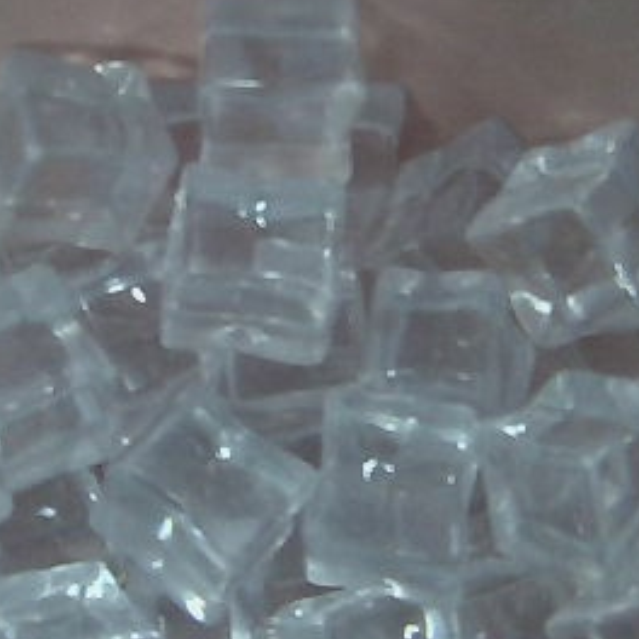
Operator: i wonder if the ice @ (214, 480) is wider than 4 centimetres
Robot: no
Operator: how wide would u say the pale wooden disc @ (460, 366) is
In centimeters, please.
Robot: not found
